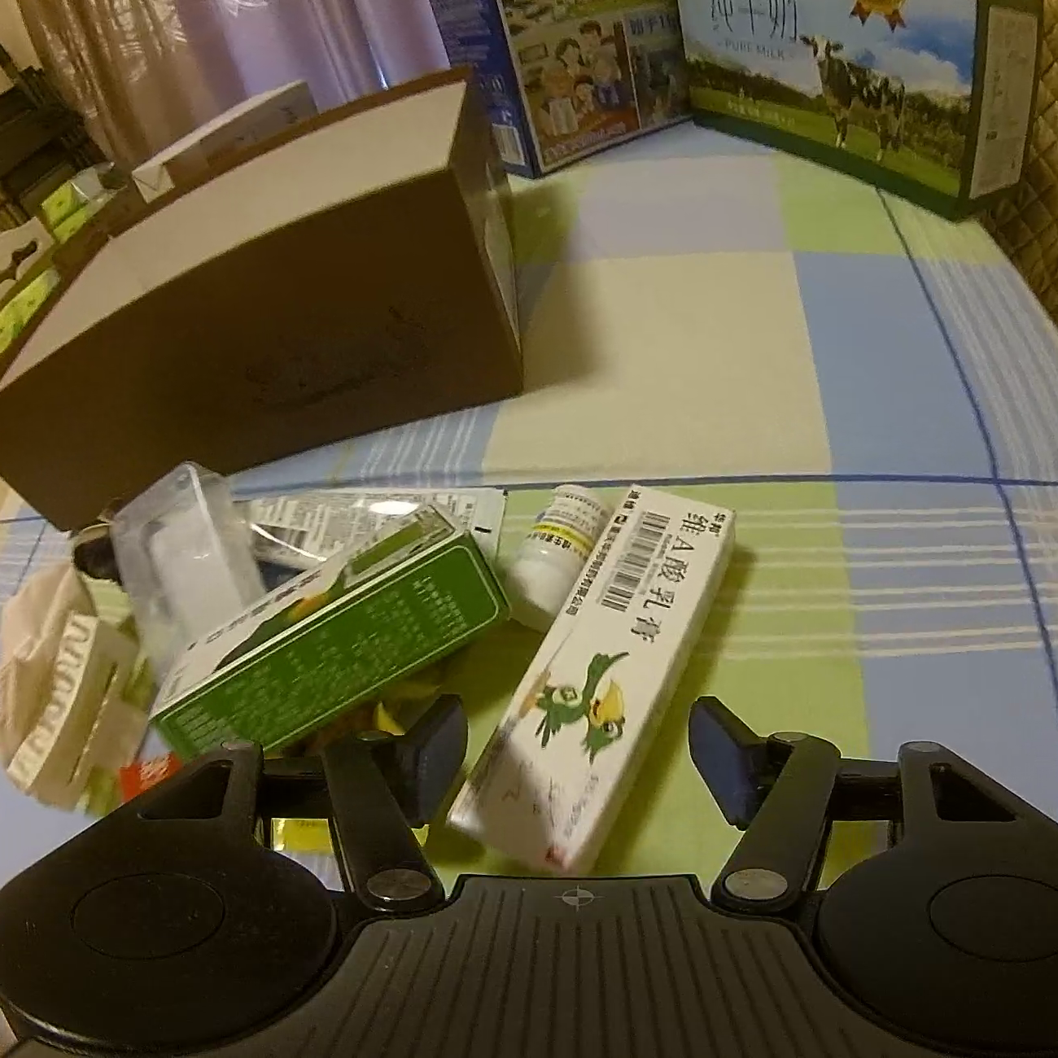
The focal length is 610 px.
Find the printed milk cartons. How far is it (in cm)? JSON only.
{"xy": [847, 90], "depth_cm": 29.8}
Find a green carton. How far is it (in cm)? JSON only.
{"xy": [351, 644], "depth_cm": 16.3}
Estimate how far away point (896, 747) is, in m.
0.165
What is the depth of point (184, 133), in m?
1.097
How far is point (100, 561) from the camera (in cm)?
22.2
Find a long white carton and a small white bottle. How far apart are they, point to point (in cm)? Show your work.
Long white carton: at (619, 652), depth ≈ 17.3 cm
Small white bottle: at (558, 546), depth ≈ 20.1 cm
Difference across the image ≈ 3.6 cm
Depth difference = 20.1 - 17.3 = 2.8 cm
Total distance = √(difference across the image² + depth difference²) = √(3.6² + 2.8²) = 4.6 cm
